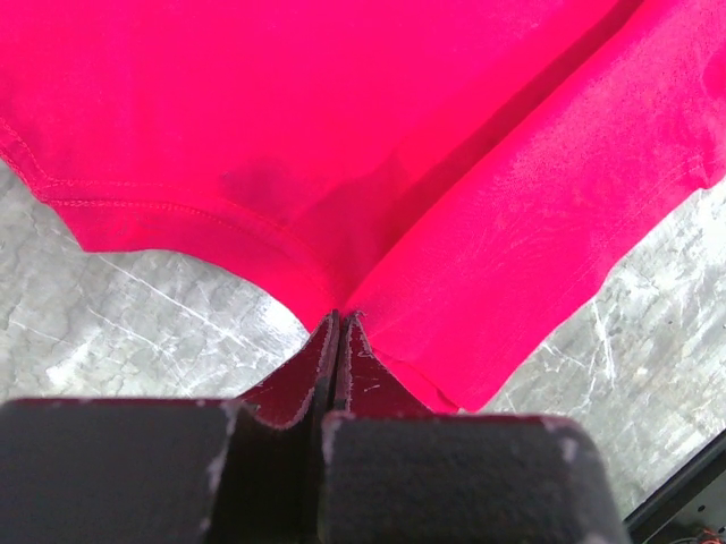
> Moving forward 10 cm along where it's aimed, does the hand stay short of the red cloth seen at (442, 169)?
no
> does the gripper's pointing line pass within 2 cm of the red cloth
no
